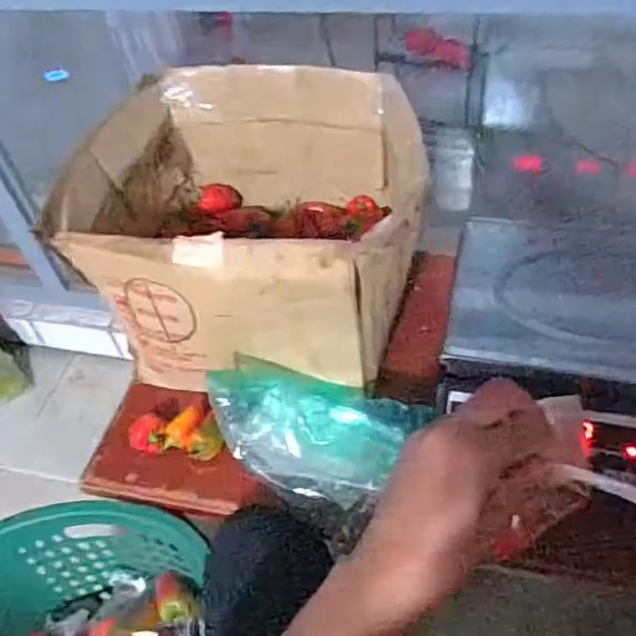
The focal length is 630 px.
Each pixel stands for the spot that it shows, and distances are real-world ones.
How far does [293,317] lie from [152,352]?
7.79 inches

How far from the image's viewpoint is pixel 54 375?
4.655ft

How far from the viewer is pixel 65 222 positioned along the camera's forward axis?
0.679 m

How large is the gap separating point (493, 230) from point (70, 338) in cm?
104.0

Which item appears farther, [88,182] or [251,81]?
[251,81]

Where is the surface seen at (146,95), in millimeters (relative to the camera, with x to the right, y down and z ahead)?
(-222, -287, 815)

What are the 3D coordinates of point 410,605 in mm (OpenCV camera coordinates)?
(47, 147, 323)

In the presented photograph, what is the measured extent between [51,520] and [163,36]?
39.20 inches

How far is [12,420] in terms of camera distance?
4.232 feet

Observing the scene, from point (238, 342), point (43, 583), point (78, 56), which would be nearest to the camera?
point (238, 342)

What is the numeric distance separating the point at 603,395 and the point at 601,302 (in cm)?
16.1

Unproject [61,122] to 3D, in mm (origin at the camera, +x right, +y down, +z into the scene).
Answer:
(-486, -370, 1196)

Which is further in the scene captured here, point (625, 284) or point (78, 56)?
point (78, 56)

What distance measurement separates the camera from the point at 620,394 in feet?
2.108

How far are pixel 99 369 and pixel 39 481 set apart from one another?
26.1 cm

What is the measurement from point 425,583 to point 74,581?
2.060ft

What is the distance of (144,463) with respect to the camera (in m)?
0.740

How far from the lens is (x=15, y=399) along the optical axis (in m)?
1.350

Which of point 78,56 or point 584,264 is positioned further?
point 78,56

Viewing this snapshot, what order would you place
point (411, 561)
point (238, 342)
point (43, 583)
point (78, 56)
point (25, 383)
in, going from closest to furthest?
point (411, 561) → point (238, 342) → point (43, 583) → point (78, 56) → point (25, 383)

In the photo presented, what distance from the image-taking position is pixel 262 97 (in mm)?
844

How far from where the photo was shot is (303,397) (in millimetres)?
727

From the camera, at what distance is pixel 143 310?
69.7 cm
